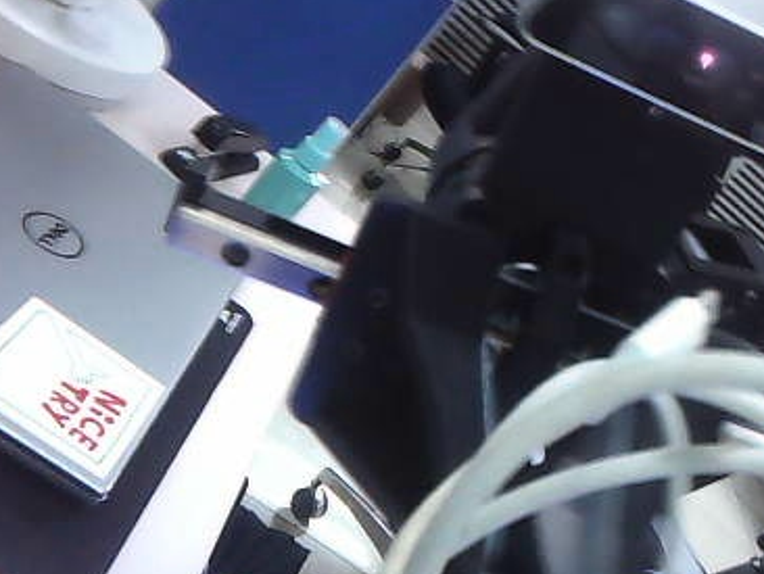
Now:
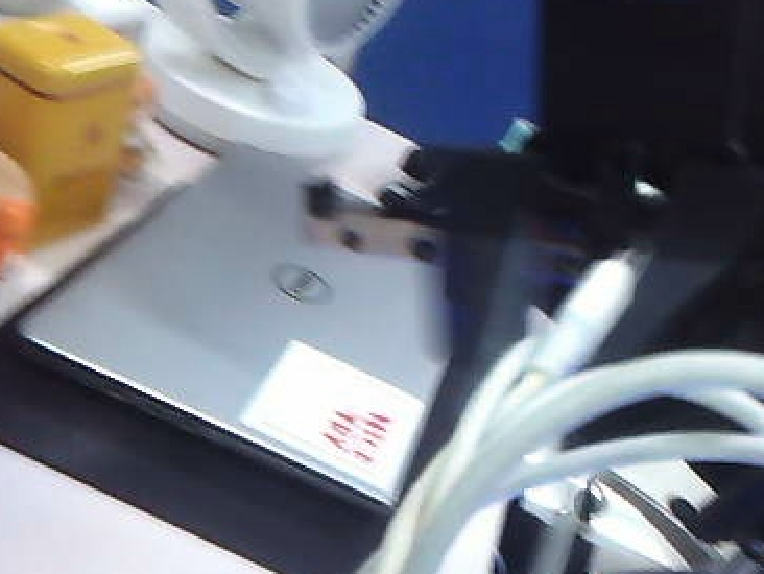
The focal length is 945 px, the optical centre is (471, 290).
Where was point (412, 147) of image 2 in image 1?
[211, 114]
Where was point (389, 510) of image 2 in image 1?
[101, 502]
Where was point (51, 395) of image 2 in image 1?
out of view
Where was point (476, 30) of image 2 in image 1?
[303, 8]
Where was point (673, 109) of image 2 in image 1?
moved
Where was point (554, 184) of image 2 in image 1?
moved
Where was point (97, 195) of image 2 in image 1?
out of view
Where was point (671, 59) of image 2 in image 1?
moved
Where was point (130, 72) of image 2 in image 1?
out of view
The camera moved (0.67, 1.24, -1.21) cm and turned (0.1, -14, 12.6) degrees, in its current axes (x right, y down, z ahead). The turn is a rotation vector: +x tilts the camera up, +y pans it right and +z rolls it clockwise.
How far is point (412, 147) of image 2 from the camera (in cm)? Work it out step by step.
Match in image 1: (211, 114)
Lens distortion: small
With the camera's turn undone = (211, 114) rotated by (-0.1, 14, -12.6) degrees = (416, 156)
Disparity in y = 156 - 147 = 9 px, too small to triangulate
Depth ≈ 96.0 cm
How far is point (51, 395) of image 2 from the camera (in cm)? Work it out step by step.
Match in image 1: out of view, so can't triangulate
Depth ≈ 51.4 cm
